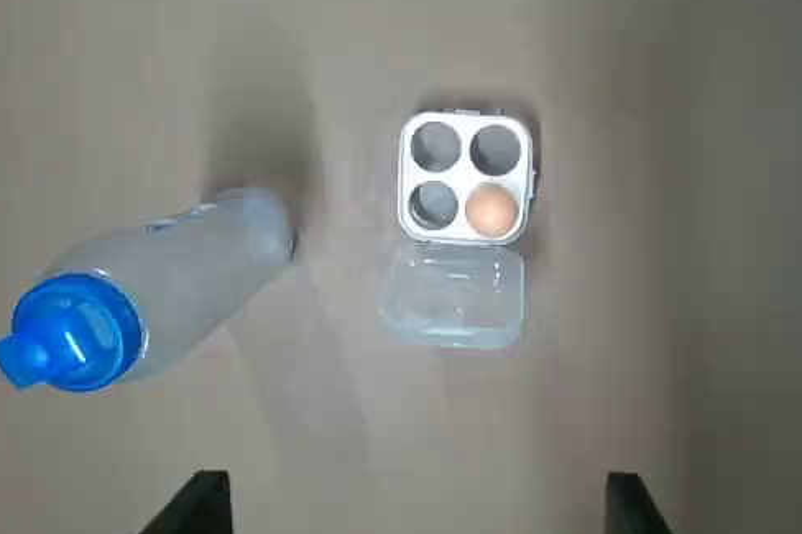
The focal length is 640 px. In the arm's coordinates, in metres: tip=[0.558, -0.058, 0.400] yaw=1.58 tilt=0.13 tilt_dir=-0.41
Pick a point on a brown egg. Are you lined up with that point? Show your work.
Brown egg: pixel (492, 209)
Where the gripper would land: (476, 229)
Gap right in the image ≈ 0.012 m
Gap up in the image ≈ 0.016 m
Image right, in the arm's axes = (cos(yaw), sin(yaw)) = (cos(1.58), sin(1.58)) = (-0.009, 1.000)
Image up, in the arm's axes = (-sin(yaw), cos(yaw)) = (-1.000, -0.009)
Move = gap right × image right + gap up × image up = 0.012 × (-0.009, 1.000) + 0.016 × (-1.000, -0.009) = (-0.016, 0.012) m
Goal = tip + move = (0.558, -0.058) + (-0.016, 0.012) = (0.542, -0.046) m
Distance to move = √((-0.016)² + 0.012²) = 0.02000 m
Lined up (within 0.02 m)? 0.02000 ≥ 0.02, so no
